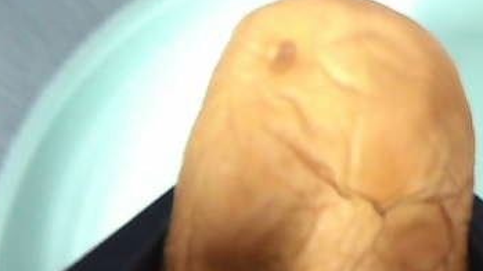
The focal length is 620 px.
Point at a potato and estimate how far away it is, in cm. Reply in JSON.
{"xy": [316, 253], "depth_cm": 8.7}
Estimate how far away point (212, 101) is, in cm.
10.6
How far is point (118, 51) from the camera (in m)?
0.202
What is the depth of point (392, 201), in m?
0.091
